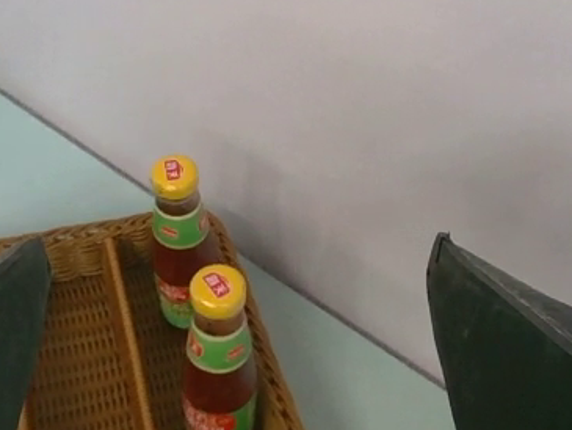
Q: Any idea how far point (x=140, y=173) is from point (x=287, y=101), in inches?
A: 9.9 in
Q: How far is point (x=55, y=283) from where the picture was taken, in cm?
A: 61.1 cm
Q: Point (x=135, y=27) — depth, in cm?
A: 58.6 cm
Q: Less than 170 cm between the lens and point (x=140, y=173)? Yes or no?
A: Yes
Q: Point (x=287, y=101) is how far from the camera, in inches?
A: 20.7 in
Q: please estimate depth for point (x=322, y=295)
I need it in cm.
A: 64.1 cm
